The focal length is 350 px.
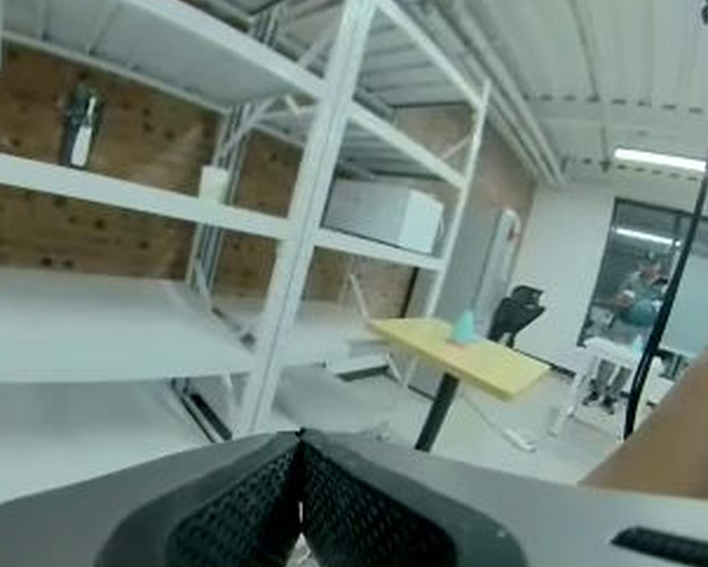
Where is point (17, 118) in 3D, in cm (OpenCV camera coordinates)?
(-112.0, -55.6, 79.5)

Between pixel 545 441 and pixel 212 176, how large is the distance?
9.300 ft

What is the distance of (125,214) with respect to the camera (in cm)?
120.4

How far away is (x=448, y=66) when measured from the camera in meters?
1.411

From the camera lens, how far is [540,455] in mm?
2242

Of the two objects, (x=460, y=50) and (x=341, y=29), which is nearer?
(x=341, y=29)

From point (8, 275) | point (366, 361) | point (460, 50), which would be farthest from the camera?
point (366, 361)

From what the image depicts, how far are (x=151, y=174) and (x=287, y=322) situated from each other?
2.716ft

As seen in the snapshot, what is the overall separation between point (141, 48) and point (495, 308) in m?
3.220

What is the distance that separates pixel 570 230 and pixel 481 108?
154.69 inches

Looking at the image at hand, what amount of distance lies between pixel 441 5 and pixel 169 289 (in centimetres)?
225.2

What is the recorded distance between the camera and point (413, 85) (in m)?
1.678

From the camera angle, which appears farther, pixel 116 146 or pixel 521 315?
pixel 521 315

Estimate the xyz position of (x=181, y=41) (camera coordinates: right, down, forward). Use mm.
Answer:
(-435, -644, 739)

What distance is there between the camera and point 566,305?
4807 millimetres

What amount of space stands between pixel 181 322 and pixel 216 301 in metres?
0.478

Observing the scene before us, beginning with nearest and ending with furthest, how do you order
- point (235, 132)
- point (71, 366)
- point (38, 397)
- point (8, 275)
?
point (71, 366), point (8, 275), point (38, 397), point (235, 132)

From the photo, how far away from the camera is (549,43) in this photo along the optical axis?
2.331 m

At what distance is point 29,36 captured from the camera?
2.215ft

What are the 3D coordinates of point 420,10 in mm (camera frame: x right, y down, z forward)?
(471, -1652, 1847)

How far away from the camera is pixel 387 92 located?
1847 millimetres

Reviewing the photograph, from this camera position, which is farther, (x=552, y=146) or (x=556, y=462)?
(x=552, y=146)

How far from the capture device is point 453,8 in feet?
5.809
